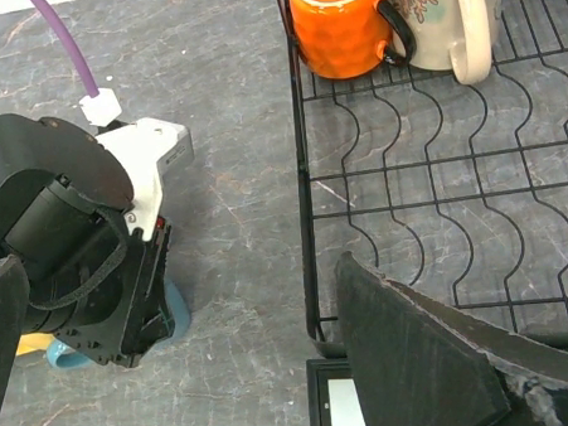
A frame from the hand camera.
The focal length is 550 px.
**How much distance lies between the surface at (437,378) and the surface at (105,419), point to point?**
Approximately 0.441 m.

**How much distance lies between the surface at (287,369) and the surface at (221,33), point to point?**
Around 0.392 m.

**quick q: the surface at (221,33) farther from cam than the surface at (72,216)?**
yes

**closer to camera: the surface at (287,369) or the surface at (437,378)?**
That would be the surface at (437,378).

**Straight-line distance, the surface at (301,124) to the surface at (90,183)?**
Roughly 0.316 m.

